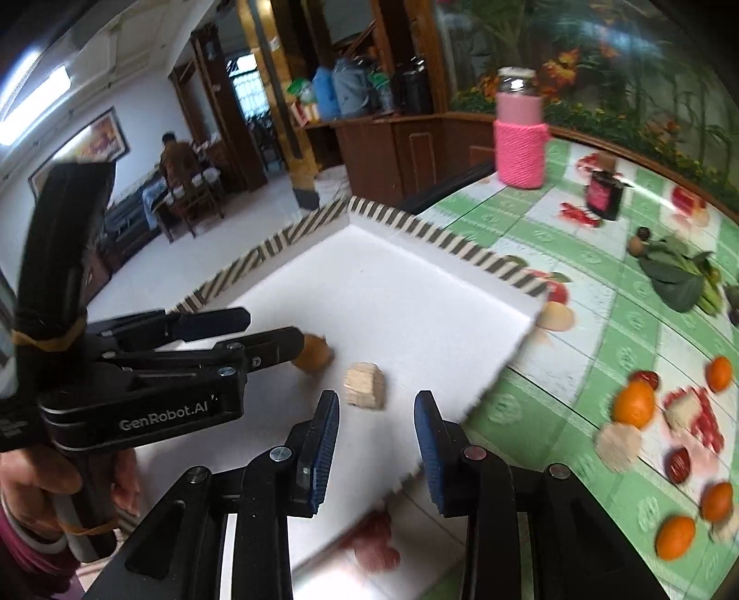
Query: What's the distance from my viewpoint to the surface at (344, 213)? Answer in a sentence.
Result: Looking through the camera, the surface at (344, 213) is about 11.4 inches away.
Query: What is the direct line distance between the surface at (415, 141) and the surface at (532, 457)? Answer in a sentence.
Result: The straight-line distance between the surface at (415, 141) and the surface at (532, 457) is 55.5 inches.
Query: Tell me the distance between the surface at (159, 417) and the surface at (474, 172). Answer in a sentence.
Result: In the real scene, the surface at (159, 417) and the surface at (474, 172) are separated by 19.2 inches, point to point.
